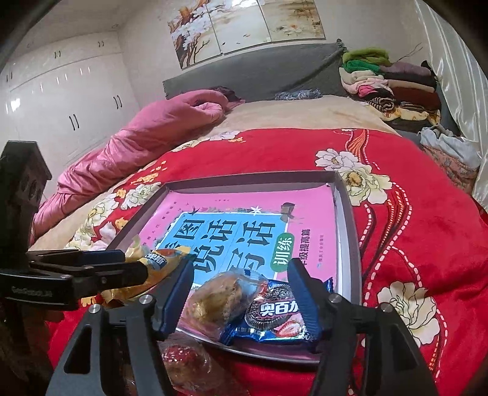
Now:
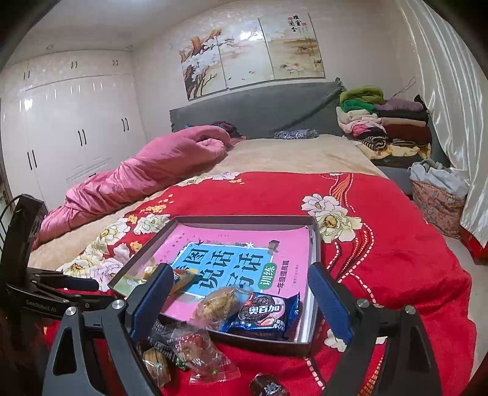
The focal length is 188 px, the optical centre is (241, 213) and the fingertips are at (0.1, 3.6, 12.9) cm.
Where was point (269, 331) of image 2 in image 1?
[293, 343]
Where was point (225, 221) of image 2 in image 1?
[224, 182]
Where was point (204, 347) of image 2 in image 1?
[198, 366]
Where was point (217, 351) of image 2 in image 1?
[219, 369]
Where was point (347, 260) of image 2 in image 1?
[386, 228]
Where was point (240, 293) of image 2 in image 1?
[246, 282]
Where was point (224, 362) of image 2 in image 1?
[229, 383]
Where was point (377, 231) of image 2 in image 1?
[409, 192]
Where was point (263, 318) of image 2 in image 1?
[283, 323]
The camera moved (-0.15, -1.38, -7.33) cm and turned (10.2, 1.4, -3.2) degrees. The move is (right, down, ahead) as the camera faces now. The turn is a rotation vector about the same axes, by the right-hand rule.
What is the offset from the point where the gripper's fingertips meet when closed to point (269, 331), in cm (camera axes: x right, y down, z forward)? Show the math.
Match in image 1: (293, 343)
Lens distortion: large, but it mostly cancels out here
Corrected for the turn = (293, 343) rotated by (-10.2, -1.4, 3.2) degrees = (287, 402)
Parallax in y = 402 - 331 = 71 px
Pixels from centre = 402 - 213 = 189 px
Depth = (focal length · move down - pixels from centre · move ahead) / parallax = (188 · (-1.38) - 189 · (-7.33)) / 71 = (-259.44 - (-1385.37)) / 71 = 1125.93 / 71 = 15.9 cm
Right of the camera ≈ 2.8 cm
Down from the camera ≈ 11.8 cm
From the fingertips = (right, down, depth) - fingertips = (2.8, 11.8, 15.9) - (0.1, 3.6, 12.9) = (2.7, 8.2, 3.0) cm
If I closed now, would that point be between the fingertips? no
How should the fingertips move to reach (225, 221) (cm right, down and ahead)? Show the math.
Match in image 1: (224, 182)
Lens distortion: small
Corrected for the turn = (224, 182) rotated by (-10.2, -1.4, 3.2) degrees = (220, 215)
Parallax in y = 215 - 221 = -6 px, too small to triangulate
Estimated depth ≈ 37.8 cm
Right of the camera = (x - centre x) · depth / focal length = (225 - 241) · 37.8 / 188 = -3.2 cm
Down from the camera = (y - centre y) · depth / focal length = (221 - 213) · 37.8 / 188 = 1.6 cm
From the fingertips = (right, down, depth) - fingertips = (-3.2, 1.6, 37.8) - (0.1, 3.6, 12.9) = (-3.3, -2.0, 24.9) cm
If I closed now, would that point be between the fingertips? no
